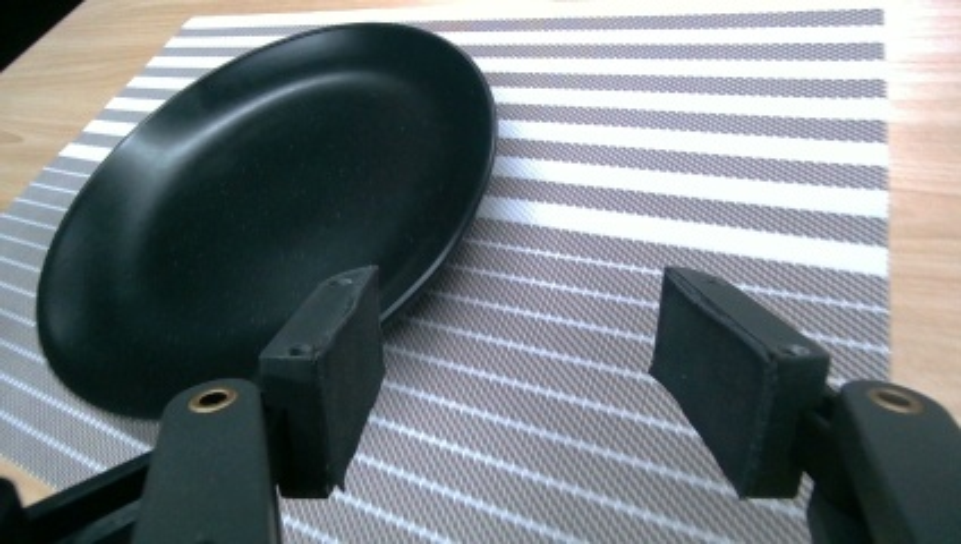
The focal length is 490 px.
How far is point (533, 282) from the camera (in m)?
0.18
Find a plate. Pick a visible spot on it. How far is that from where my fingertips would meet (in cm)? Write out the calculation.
Where the fingertips would meet: at (518, 300), depth ≈ 11.2 cm
Plate: at (261, 214), depth ≈ 23.1 cm
Ahead = object depth - fingertip depth = 23.1 - 11.2 = 11.9 cm
Right of the fingertips ≈ -11.1 cm
Down from the fingertips ≈ -3.3 cm
Straight-line distance = sqrt(ahead^2 + right^2 + down^2) = sqrt(11.9^2 + (-11.1)^2 + (-3.3)^2) = 16.6 cm
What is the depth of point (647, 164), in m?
0.20
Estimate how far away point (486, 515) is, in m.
0.14
